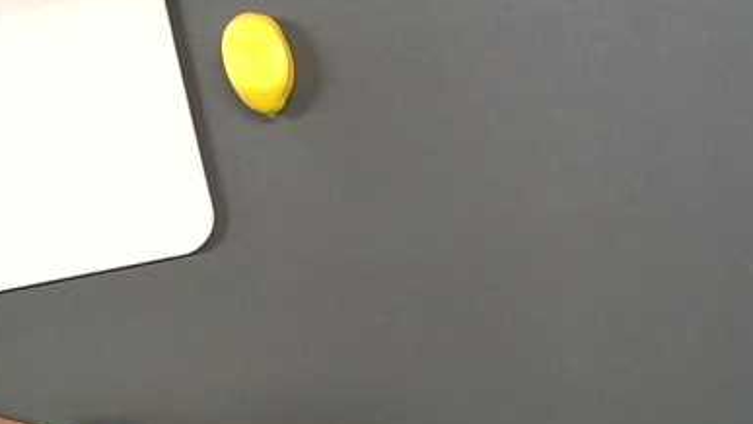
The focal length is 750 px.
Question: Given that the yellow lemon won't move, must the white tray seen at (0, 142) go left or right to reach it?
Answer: Right

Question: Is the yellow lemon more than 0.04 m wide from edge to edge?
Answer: Yes

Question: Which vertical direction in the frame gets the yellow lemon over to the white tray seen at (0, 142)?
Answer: Down

